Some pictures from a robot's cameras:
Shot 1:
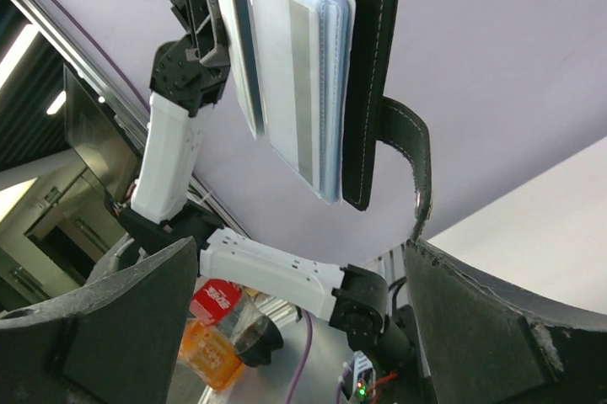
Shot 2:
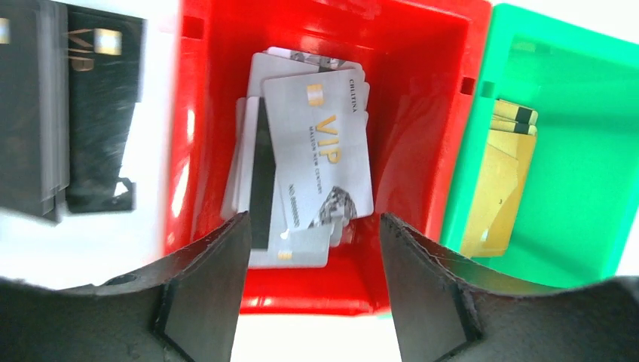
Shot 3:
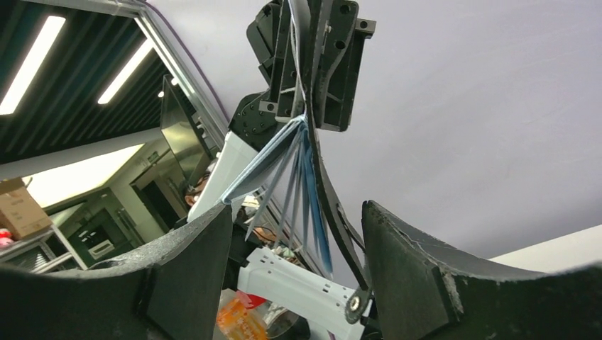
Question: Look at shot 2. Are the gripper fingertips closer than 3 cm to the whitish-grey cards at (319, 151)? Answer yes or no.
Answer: No

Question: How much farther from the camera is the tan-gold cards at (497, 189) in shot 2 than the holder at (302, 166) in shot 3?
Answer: 9.5 cm

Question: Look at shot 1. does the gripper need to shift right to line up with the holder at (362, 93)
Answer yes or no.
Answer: Yes

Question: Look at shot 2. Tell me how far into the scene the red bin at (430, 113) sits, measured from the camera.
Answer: About 15.5 cm

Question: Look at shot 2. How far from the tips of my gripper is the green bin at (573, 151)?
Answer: About 18.0 cm

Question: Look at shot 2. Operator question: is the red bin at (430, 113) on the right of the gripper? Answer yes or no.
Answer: Yes

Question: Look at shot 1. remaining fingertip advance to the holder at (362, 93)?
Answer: About 3.3 cm

